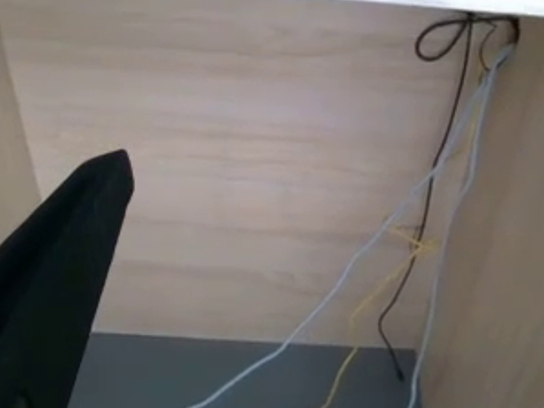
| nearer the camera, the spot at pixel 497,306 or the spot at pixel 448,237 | spot at pixel 497,306 |
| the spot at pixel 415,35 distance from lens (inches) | 33 |
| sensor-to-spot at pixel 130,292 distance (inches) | 48 |
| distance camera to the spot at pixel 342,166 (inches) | 39 |
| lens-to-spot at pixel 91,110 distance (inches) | 38 |
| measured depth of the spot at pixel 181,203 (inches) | 42 |
